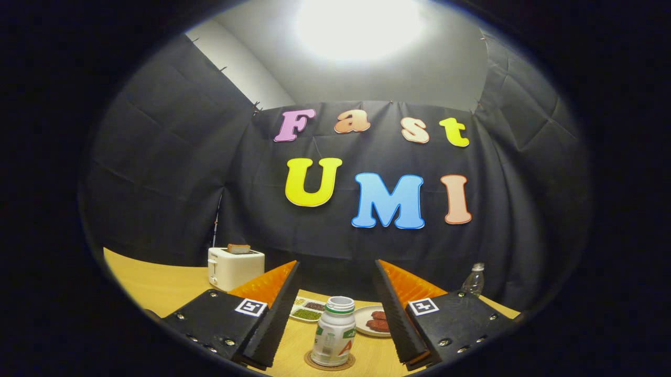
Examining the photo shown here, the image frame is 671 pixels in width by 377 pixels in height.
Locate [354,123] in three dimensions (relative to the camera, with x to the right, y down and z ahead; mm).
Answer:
(91, -463, 886)

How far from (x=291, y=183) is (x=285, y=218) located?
8.01 inches

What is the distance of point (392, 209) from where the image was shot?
2.339ft

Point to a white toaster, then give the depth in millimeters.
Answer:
[235,267], 420 millimeters

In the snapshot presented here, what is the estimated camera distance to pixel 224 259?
396mm

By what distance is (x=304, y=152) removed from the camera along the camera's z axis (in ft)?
2.894

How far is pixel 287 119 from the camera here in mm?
992

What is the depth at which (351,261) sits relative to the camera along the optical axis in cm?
68.1

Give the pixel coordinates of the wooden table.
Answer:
[158,286]

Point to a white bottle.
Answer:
(334, 330)

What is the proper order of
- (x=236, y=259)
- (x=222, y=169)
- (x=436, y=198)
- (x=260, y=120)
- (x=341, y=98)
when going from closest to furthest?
1. (x=236, y=259)
2. (x=436, y=198)
3. (x=222, y=169)
4. (x=260, y=120)
5. (x=341, y=98)

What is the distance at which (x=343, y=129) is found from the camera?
0.885 meters

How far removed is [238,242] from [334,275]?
0.543m

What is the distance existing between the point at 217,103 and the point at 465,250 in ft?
5.432

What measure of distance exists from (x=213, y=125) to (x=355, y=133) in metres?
0.850

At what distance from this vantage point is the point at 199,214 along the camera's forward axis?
27.66 inches

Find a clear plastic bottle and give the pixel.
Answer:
[474,280]

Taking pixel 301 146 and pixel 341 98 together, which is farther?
pixel 341 98

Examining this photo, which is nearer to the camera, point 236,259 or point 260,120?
point 236,259

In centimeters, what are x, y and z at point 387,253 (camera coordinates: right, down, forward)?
(20.7, 28.3, 66.5)

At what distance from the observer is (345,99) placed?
1.793 metres

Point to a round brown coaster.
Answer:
[310, 362]
